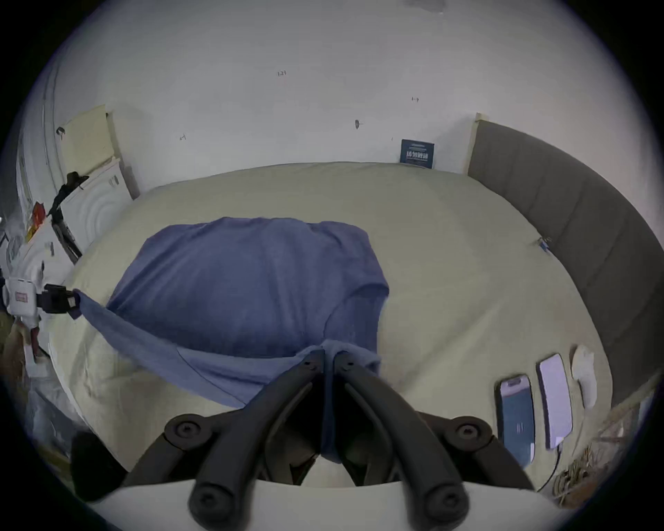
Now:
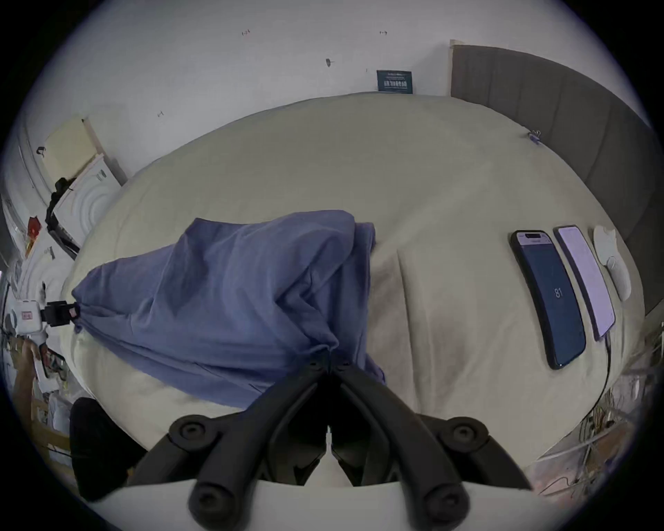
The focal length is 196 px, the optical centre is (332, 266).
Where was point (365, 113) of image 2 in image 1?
[392, 209]
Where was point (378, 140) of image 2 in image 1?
[406, 266]
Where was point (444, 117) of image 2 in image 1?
[465, 223]
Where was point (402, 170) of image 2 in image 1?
[425, 318]
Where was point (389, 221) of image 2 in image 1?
[408, 380]
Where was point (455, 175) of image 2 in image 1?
[468, 322]
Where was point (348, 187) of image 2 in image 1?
[378, 336]
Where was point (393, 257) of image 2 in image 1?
hidden
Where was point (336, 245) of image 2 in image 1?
hidden
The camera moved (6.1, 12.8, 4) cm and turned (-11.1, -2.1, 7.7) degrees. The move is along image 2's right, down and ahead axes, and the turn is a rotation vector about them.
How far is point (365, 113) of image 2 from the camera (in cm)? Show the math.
Same point in image 1: (392, 209)
Lens distortion: too large to triangulate
Depth ~ 39.4 cm
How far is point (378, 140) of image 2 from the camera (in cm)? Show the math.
Same point in image 1: (406, 266)
Lens distortion: too large to triangulate
Depth ~ 28.1 cm
